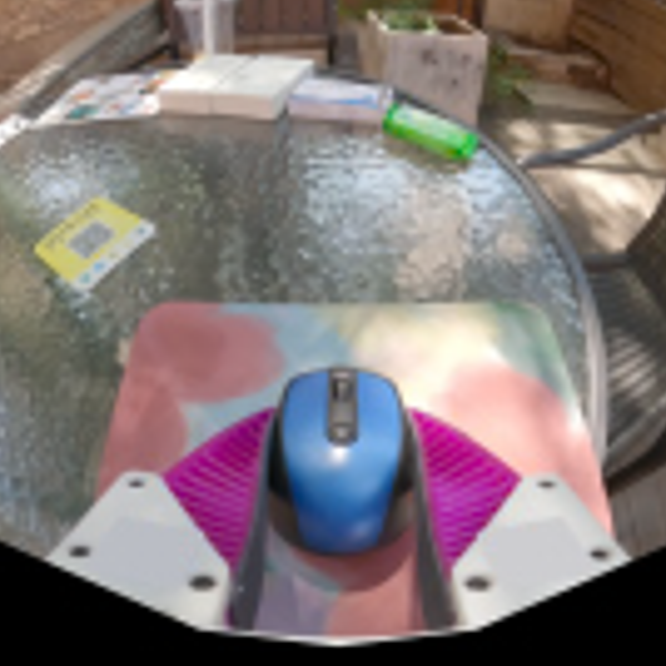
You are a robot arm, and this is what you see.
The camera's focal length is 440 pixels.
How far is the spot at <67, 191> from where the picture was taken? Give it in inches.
Approximately 13.3 inches

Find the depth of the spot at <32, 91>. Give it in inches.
Approximately 47.8 inches

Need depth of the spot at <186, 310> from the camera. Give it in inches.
Approximately 10.2 inches

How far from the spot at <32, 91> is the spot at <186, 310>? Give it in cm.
Approximately 171.9 centimetres

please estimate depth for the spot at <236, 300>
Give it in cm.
Approximately 26.7 centimetres

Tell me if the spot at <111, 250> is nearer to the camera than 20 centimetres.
No

